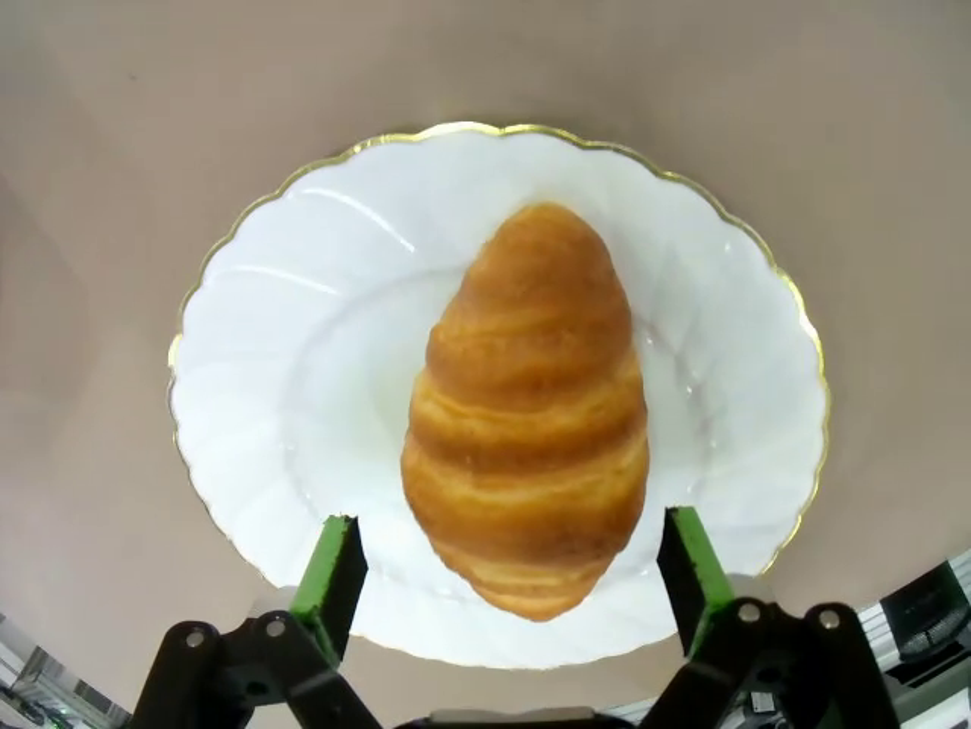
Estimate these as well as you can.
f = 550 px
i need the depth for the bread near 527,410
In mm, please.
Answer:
Roughly 122 mm from the viewpoint.
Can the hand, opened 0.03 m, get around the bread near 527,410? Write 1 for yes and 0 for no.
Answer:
0
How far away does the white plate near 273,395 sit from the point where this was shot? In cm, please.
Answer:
Estimated at 16.7 cm.
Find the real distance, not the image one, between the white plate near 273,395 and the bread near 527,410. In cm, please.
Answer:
Around 8.9 cm, point to point.
